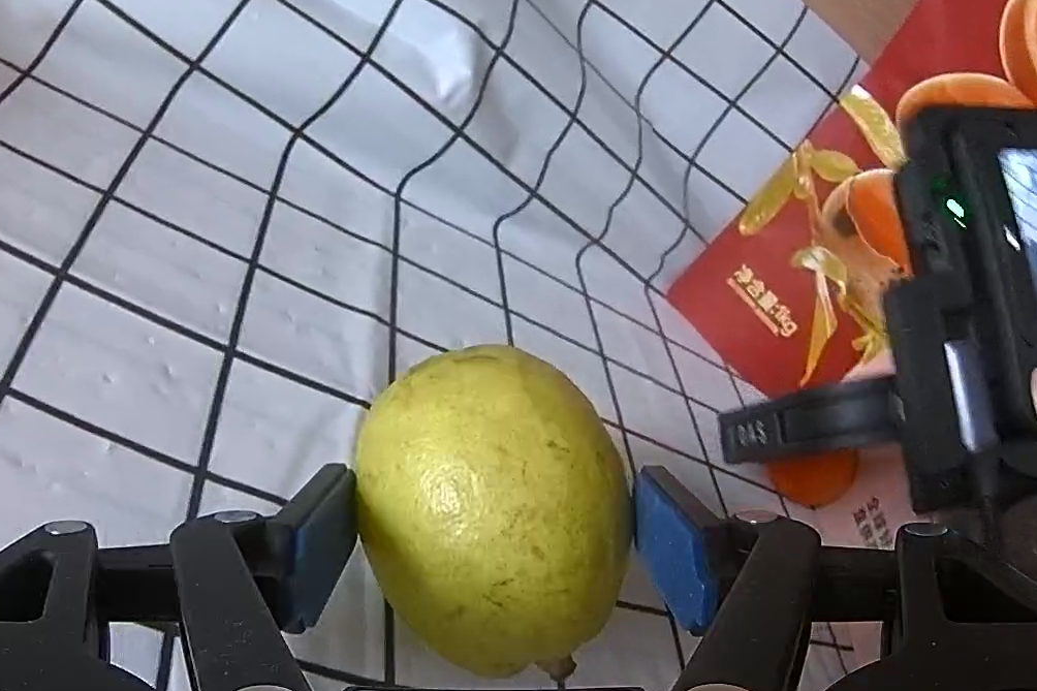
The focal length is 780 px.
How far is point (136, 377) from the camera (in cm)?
16.4
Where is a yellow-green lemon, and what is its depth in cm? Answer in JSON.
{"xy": [490, 480], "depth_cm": 11.8}
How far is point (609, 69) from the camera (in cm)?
36.7
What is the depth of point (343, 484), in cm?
12.7
